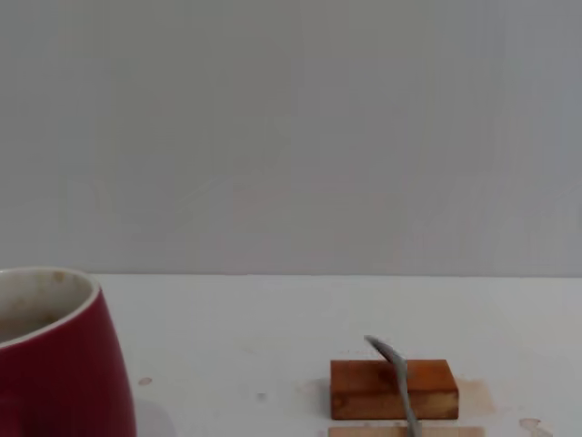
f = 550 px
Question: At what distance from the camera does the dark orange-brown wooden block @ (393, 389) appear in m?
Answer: 0.266

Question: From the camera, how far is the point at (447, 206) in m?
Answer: 0.424

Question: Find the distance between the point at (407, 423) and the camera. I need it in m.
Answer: 0.261

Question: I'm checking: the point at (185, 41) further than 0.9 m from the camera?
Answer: No.

